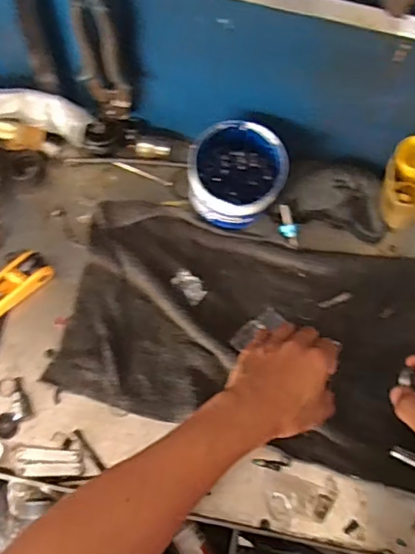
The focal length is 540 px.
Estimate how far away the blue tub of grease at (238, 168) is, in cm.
62.2
